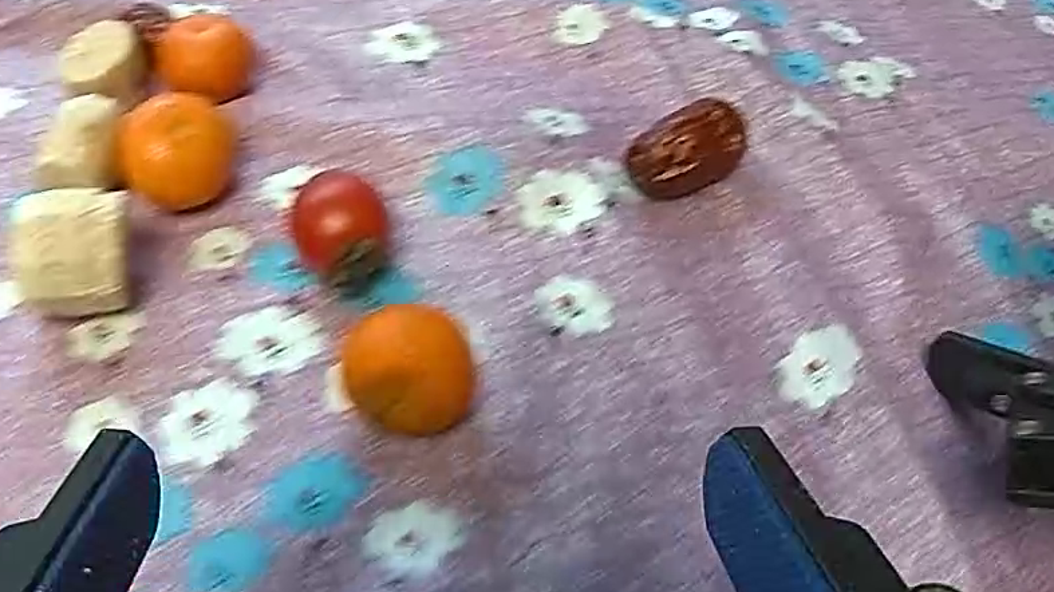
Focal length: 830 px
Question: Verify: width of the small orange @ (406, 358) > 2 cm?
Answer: Yes.

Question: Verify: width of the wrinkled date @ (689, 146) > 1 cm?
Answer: Yes.

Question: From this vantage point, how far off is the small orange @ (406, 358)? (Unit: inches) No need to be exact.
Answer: ~7 in.

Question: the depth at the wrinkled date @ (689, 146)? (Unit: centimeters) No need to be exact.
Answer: ~25 cm.

